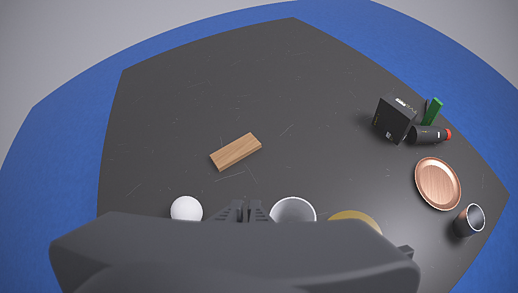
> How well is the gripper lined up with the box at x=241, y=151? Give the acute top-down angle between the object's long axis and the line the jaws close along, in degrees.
34 deg
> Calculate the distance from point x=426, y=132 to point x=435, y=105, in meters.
0.08 m
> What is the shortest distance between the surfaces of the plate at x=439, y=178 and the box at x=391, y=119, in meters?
0.07 m
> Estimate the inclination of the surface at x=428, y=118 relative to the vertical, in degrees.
0 deg
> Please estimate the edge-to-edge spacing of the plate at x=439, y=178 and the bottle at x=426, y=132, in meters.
0.04 m
